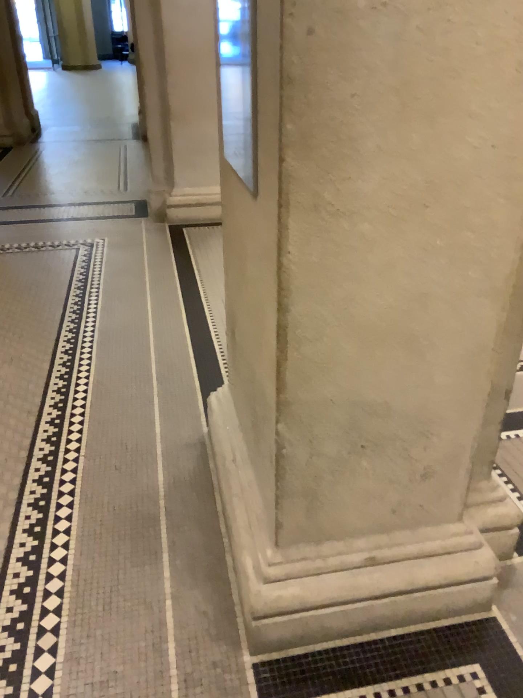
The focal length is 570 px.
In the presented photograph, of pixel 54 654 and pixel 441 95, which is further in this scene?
pixel 54 654

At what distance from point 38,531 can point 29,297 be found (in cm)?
212

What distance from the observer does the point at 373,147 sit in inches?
42.4

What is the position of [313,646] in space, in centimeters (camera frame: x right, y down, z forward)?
(15, 85, 159)

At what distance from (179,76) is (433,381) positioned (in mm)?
4151

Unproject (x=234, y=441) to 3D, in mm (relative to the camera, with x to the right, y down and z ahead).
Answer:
(-88, 339, 1926)

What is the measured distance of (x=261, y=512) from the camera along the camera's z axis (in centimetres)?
162

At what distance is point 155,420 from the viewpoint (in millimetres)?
2508

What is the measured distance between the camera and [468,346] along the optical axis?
4.47 ft

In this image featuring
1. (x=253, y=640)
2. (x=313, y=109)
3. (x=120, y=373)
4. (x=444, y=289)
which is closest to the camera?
(x=313, y=109)

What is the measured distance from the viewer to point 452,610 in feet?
5.48

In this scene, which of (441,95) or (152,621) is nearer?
(441,95)

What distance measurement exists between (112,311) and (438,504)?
246cm

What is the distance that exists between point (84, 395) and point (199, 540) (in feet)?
3.52

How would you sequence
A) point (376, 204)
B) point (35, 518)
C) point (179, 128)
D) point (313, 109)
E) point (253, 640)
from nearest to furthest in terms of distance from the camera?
point (313, 109) < point (376, 204) < point (253, 640) < point (35, 518) < point (179, 128)

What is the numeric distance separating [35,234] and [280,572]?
159 inches

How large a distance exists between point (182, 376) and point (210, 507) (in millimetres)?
899

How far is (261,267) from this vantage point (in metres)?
1.29

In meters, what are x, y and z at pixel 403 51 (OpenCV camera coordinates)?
(0.25, -0.51, 1.01)

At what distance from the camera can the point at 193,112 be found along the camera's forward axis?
4.73 metres

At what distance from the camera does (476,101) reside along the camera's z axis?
1.07 m

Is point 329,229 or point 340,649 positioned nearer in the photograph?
point 329,229

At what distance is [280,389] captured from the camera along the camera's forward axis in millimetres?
1319
